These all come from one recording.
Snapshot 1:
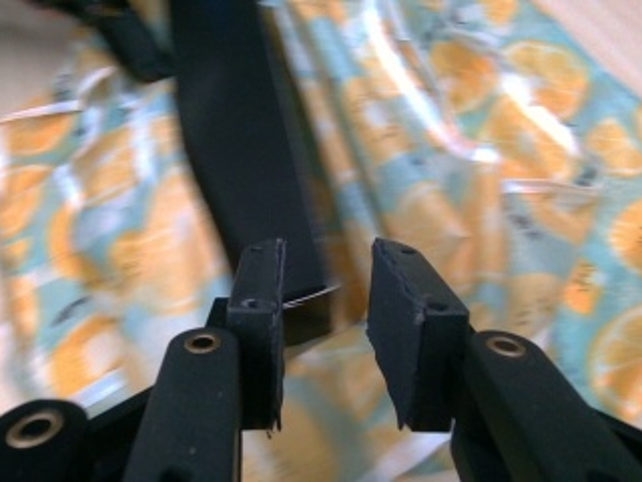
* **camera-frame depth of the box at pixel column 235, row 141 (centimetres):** 17.8
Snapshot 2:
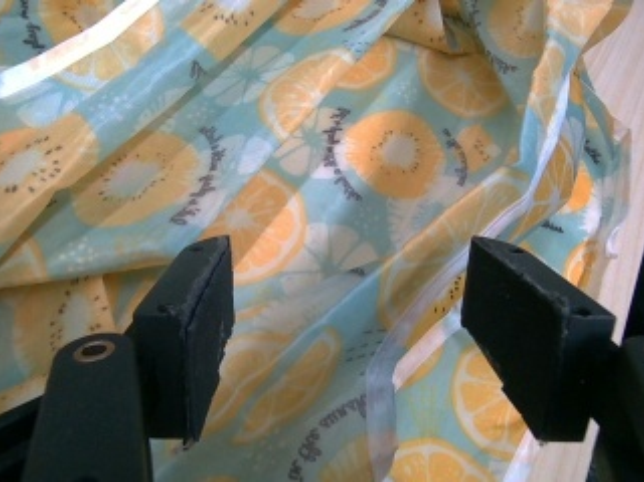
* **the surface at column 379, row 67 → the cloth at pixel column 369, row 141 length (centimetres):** 4.7
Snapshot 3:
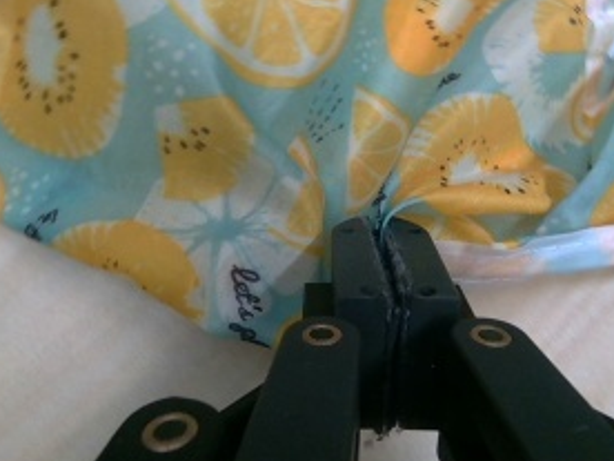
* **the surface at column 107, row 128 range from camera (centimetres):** 10.9
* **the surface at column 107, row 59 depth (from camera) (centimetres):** 10.8
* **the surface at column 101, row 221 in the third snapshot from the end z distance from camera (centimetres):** 21.6
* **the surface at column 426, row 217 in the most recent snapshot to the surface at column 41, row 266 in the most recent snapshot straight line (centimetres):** 8.8
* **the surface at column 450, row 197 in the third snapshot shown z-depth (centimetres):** 11.2
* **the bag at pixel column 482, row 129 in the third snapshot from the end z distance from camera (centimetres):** 22.0
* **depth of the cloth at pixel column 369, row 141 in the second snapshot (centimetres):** 20.3
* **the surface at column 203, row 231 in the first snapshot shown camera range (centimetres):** 21.2
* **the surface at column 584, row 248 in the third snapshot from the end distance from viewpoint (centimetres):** 19.8
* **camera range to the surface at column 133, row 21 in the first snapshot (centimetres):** 23.3
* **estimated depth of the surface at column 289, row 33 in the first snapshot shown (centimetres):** 25.3
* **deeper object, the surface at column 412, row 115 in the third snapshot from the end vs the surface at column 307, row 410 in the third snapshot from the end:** surface at column 412, row 115 in the third snapshot from the end
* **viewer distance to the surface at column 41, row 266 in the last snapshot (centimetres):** 10.9
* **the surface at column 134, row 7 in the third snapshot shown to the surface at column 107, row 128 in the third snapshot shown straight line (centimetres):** 2.7
